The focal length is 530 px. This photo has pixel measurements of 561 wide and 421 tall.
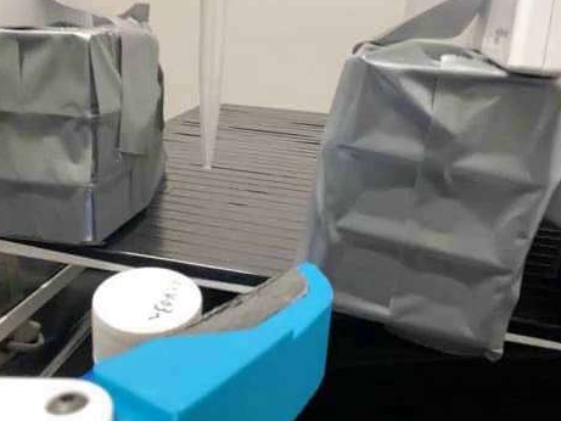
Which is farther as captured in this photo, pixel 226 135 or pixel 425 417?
pixel 226 135

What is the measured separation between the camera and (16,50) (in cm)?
25.5

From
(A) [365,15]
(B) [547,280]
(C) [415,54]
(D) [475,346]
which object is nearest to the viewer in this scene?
(C) [415,54]

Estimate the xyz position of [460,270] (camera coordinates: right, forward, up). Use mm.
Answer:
(73, 226, -25)

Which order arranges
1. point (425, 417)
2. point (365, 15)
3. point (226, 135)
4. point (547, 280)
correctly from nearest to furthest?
point (547, 280) < point (425, 417) < point (226, 135) < point (365, 15)

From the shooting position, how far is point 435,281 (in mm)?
230

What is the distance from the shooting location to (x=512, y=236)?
217mm

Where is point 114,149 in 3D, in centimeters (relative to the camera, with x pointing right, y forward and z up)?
(-9.1, 28.5, 3.4)

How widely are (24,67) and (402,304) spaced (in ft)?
0.697

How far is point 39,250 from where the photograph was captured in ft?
0.956

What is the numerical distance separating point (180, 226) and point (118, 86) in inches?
3.67

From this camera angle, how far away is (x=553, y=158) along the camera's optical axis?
0.204 m

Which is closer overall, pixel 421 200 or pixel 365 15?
pixel 421 200

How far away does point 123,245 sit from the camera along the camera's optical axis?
296 mm

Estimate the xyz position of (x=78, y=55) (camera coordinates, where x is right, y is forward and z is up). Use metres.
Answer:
(-0.098, 0.252, 0.075)

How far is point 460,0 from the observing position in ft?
0.821

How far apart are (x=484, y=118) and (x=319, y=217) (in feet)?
0.242

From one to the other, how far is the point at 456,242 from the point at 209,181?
0.235m

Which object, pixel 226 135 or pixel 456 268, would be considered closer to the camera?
pixel 456 268

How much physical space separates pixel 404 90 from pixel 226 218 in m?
0.172

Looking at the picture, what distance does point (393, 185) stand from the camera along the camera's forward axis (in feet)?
0.717

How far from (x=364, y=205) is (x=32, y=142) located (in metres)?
0.172

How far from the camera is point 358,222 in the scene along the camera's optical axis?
22.7 centimetres
